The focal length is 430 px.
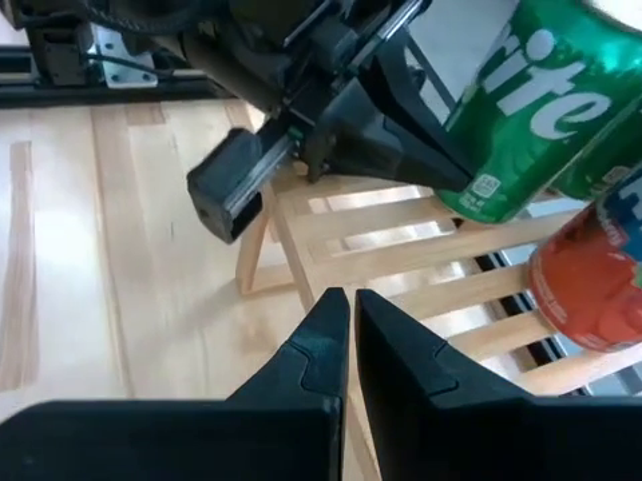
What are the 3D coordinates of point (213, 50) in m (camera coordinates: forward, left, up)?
(0.209, 0.052, 0.092)

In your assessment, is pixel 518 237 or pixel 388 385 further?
pixel 518 237

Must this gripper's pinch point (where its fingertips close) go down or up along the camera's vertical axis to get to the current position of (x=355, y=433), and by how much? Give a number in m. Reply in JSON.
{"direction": "down", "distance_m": 0.064}

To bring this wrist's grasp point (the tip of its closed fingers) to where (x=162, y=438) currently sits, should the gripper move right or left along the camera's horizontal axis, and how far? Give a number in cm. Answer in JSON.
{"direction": "left", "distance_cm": 2.2}

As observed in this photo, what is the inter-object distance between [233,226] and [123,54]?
36.9 cm

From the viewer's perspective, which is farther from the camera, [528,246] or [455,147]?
[528,246]

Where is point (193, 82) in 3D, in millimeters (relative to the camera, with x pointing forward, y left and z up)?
(484, 143, 178)

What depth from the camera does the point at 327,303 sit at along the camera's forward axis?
0.308 ft

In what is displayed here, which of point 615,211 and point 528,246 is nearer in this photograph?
point 615,211

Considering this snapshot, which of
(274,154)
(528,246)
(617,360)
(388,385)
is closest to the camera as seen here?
(388,385)

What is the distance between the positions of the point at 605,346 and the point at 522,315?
39mm

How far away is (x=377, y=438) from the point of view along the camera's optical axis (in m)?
0.084

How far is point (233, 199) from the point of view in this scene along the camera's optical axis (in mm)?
178

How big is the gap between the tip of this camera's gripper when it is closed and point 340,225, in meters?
0.124

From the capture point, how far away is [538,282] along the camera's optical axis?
0.222 metres

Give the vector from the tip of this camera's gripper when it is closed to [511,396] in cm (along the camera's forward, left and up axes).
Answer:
(-5.0, -1.6, -0.4)

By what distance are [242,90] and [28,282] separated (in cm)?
25.1

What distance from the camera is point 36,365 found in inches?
12.14

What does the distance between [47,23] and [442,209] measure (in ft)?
1.245

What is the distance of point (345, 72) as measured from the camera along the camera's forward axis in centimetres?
20.6

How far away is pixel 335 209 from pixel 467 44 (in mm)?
2561

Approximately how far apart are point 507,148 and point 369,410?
168 millimetres

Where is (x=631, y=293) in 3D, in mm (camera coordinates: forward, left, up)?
(182, -131, -22)

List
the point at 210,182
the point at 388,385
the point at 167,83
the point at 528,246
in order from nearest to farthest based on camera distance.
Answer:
the point at 388,385 < the point at 210,182 < the point at 528,246 < the point at 167,83

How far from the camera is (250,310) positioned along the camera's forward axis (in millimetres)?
372

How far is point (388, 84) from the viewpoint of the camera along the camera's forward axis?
204 millimetres

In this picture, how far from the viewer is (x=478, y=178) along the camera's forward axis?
9.05 inches
